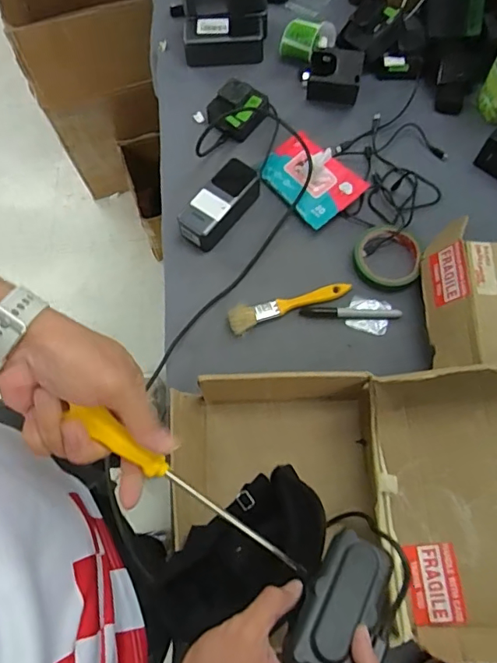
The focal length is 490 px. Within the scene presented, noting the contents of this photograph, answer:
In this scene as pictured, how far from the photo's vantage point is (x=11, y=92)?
1.696 m

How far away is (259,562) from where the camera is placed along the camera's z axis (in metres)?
0.491

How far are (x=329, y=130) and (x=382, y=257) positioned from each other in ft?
0.799

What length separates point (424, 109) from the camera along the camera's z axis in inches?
30.44

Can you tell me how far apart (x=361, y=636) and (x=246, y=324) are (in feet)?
1.271

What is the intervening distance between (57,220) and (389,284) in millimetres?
1271

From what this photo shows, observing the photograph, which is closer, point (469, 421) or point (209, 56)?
point (469, 421)

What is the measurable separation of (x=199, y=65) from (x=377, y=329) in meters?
0.536

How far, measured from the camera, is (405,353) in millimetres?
637

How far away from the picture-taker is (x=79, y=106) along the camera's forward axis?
4.063ft

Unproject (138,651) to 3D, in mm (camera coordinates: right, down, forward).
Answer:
(-98, 284, 440)

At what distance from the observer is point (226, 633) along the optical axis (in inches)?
14.07

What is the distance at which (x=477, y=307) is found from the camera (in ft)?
1.891

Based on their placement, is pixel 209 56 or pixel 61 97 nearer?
pixel 209 56

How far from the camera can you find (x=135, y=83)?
122.7 cm

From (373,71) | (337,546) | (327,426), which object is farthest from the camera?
(373,71)

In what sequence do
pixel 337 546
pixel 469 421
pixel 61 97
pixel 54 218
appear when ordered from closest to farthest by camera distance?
1. pixel 337 546
2. pixel 469 421
3. pixel 61 97
4. pixel 54 218

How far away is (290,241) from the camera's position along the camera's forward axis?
70.4 cm

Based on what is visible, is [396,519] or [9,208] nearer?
[396,519]

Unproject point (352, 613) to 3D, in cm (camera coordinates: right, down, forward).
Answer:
(7.3, 19.8, 35.0)

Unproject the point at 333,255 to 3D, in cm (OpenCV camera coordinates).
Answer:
(12.1, -10.9, 69.4)

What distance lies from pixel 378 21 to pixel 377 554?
764mm

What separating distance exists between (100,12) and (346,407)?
3.393 feet
